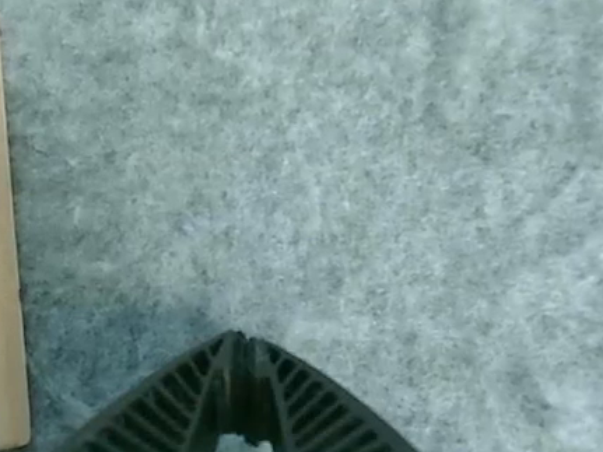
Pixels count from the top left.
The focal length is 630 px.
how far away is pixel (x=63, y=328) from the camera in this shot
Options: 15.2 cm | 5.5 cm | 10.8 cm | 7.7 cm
15.2 cm

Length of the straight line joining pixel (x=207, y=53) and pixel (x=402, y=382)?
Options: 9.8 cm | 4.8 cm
9.8 cm

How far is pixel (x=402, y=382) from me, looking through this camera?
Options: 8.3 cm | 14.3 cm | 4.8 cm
14.3 cm

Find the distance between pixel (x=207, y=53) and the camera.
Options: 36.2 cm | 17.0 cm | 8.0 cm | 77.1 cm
17.0 cm

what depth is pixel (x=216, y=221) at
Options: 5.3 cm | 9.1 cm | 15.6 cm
15.6 cm

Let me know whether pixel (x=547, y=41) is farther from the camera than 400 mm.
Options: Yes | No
No

